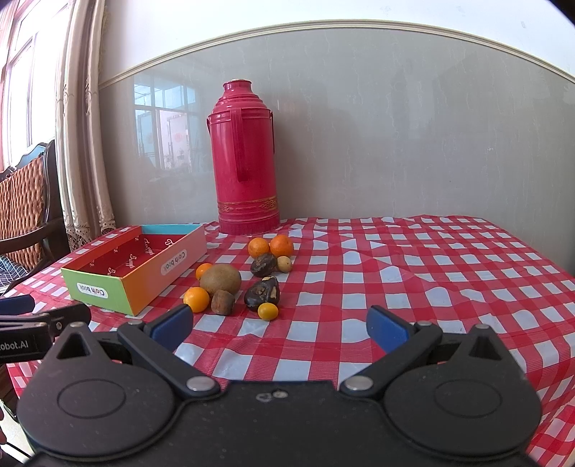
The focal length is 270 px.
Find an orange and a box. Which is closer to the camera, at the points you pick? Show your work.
Orange: at (196, 297), depth ≈ 28.8 cm
Box: at (114, 263), depth ≈ 41.8 cm
Depths: 28.8 < 41.8
Closer to the camera: orange
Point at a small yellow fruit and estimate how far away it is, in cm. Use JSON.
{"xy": [268, 311], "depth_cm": 26.9}
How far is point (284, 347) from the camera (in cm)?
23.2
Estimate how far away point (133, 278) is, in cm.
28.4
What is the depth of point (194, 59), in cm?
57.6
